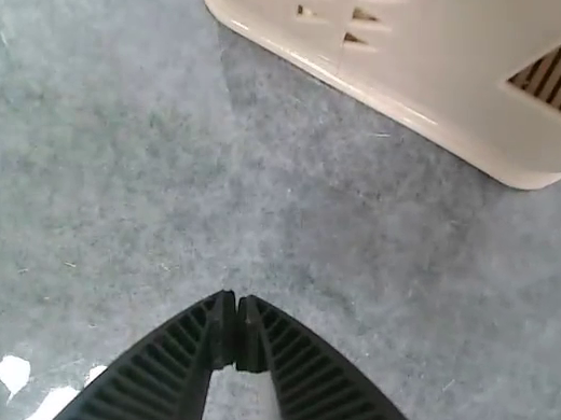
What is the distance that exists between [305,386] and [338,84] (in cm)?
10.8

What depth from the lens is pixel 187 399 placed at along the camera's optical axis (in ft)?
0.309

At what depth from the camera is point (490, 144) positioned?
0.520ft

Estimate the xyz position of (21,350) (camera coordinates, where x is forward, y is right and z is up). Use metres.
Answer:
(0.169, -0.091, -0.050)

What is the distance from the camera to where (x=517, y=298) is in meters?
0.170

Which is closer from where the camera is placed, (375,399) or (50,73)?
(375,399)

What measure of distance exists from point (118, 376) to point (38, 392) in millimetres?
97

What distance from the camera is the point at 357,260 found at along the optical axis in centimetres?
17.1

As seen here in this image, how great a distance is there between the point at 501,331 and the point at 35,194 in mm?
170

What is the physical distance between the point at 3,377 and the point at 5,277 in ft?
0.116

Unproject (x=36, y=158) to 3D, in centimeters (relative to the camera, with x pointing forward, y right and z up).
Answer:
(17.1, -8.6, 1.8)

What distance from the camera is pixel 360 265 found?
171mm

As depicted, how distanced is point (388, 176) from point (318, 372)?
0.090m

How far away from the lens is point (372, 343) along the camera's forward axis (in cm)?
17.0

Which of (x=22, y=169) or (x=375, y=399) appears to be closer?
(x=375, y=399)

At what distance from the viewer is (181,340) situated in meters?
0.113

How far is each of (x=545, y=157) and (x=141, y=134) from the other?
0.427ft

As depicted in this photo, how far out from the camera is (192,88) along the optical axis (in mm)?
172

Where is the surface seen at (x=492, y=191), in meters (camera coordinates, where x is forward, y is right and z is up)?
(0.171, 0.074, 0.007)

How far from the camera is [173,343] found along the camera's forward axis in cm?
10.8
